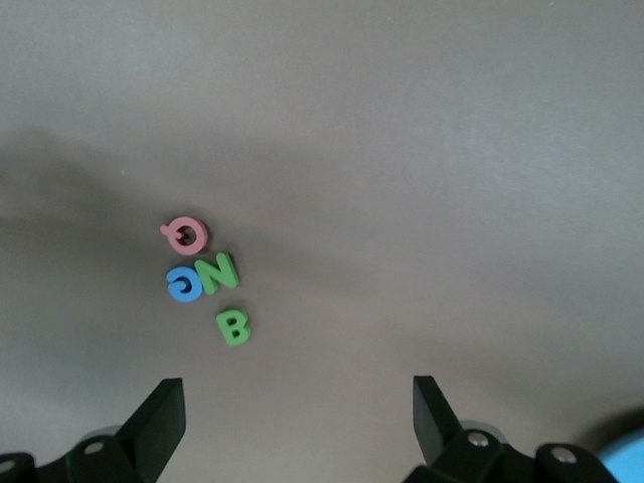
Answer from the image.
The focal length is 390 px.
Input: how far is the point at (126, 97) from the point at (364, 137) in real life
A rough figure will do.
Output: approximately 195 mm
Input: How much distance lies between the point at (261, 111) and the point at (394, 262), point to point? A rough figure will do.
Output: approximately 161 mm
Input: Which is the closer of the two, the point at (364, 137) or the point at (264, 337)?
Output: the point at (364, 137)
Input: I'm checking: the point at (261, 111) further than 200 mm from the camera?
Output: yes
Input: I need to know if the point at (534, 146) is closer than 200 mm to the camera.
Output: no
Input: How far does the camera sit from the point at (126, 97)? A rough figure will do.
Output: approximately 312 mm
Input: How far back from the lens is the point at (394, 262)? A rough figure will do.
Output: approximately 321 mm
